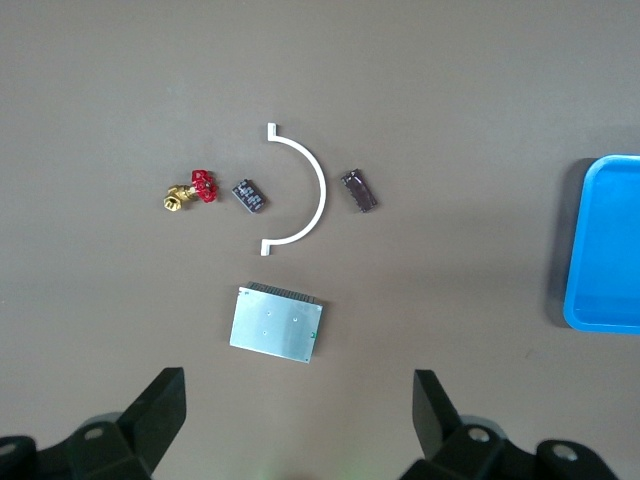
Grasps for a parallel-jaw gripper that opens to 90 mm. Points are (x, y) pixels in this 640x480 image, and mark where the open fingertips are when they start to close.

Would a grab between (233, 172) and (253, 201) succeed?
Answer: No

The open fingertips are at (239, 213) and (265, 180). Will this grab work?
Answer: Yes

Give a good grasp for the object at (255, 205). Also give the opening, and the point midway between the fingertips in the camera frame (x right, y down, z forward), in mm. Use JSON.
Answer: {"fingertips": [[240, 205], [262, 185]], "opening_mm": 47, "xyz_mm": [-110, -74, 595]}

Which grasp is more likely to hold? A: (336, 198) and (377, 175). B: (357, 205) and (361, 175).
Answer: A

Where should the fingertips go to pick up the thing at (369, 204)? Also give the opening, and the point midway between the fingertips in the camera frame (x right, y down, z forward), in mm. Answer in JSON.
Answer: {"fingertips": [[346, 199], [372, 182]], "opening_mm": 46, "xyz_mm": [55, -81, 588]}

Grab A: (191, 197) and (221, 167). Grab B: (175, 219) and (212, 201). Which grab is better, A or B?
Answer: A

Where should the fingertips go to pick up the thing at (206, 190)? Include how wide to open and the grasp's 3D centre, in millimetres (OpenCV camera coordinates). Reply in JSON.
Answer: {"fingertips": [[194, 158], [218, 213]], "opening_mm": 89, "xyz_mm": [-177, -89, 591]}

